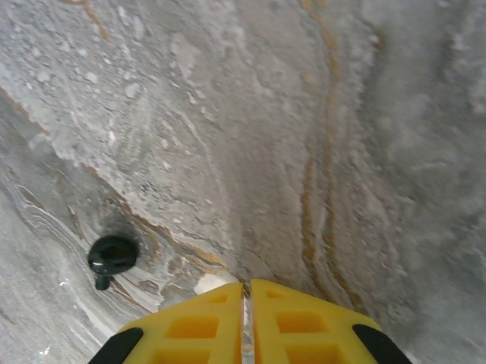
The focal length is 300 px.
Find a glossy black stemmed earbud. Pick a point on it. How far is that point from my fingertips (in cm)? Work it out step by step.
Where the fingertips would meet: pixel (247, 294), depth ≈ 9.3 cm
Glossy black stemmed earbud: pixel (114, 254), depth ≈ 10.5 cm
Forward = object depth − fingertip depth = 10.5 − 9.3 = 1.2 cm
Right of the fingertips ≈ -4.7 cm
Down from the fingertips ≈ -1.0 cm
Distance = √(forward² + right² + down²) = √(1.2² + (-4.7)² + (-1.0)²) = 5.0 cm
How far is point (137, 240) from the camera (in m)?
0.109
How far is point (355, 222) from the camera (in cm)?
7.5
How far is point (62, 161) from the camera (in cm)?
11.1
